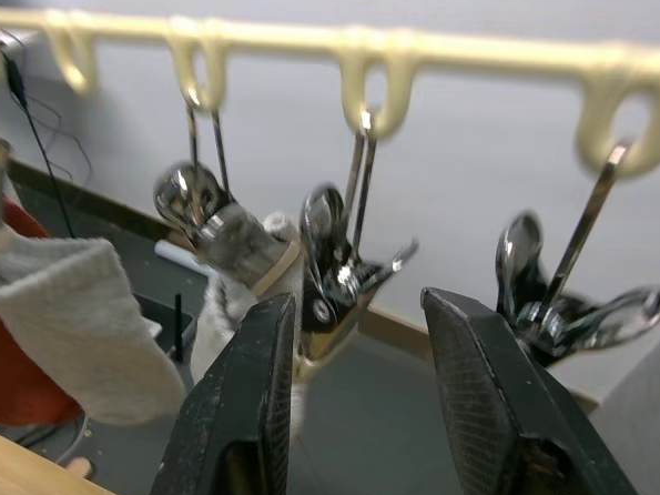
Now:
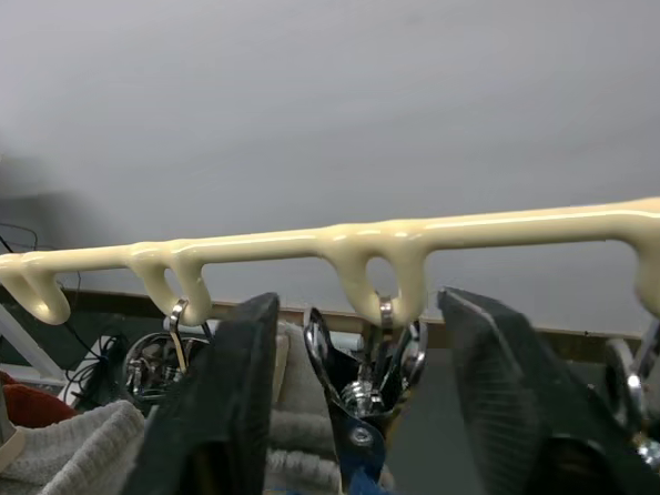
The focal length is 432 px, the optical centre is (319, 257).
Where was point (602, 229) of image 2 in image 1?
moved
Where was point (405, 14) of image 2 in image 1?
[480, 19]
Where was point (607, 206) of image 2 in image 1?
moved
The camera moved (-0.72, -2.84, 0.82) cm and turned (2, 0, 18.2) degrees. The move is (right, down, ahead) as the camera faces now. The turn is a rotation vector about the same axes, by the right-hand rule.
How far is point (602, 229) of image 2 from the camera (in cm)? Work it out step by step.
Same point in image 1: it moved, so can't triangulate
Depth by eye ≈ 8.5 cm
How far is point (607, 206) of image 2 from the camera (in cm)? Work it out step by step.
Same point in image 1: it moved, so can't triangulate
Depth by eye ≈ 8.6 cm
